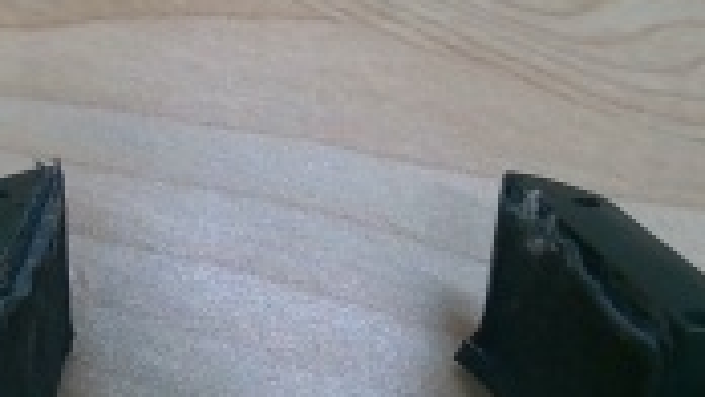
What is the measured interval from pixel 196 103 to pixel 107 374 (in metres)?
0.042

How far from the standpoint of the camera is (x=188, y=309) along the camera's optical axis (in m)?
0.109

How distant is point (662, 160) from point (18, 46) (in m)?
0.094

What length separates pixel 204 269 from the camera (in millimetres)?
112

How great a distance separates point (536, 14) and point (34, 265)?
93 millimetres

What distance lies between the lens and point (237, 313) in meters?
0.110

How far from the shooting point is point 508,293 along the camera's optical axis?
0.093 m

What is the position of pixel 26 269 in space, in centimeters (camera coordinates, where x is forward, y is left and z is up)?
(7.4, 2.9, -0.6)

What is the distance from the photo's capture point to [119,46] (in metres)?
0.128

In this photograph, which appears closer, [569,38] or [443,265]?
[443,265]

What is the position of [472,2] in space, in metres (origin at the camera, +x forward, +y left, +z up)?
(0.142, -0.018, 0.030)

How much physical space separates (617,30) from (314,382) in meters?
0.074

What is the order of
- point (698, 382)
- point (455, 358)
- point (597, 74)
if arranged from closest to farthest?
point (698, 382) → point (455, 358) → point (597, 74)

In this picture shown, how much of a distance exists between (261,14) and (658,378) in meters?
0.085

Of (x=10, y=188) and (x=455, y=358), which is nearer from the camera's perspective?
(x=10, y=188)

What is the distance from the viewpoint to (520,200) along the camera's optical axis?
0.304 ft

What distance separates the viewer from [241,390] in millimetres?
105

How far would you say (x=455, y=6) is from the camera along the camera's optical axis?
141 mm

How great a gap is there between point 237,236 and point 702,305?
60mm

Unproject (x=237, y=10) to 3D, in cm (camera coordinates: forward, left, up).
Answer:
(13.4, 1.8, 2.9)

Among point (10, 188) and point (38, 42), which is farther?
point (38, 42)

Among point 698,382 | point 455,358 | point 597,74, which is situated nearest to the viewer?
point 698,382

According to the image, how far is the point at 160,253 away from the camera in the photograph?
0.112 meters
